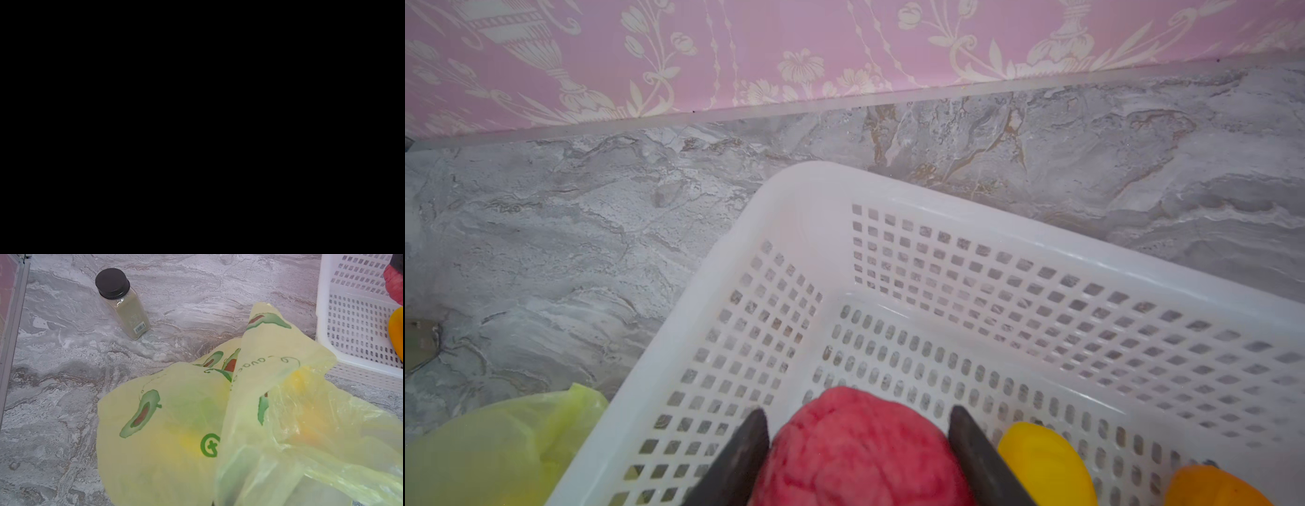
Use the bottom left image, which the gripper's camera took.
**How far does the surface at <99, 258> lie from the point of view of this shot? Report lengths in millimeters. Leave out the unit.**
480

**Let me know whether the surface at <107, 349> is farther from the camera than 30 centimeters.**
yes

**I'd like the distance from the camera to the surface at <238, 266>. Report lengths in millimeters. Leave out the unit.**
455

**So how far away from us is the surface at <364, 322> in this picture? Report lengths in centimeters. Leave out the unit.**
38.2

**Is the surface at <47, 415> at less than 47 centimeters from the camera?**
yes

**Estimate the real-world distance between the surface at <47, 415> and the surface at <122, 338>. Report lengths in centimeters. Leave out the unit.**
16.6

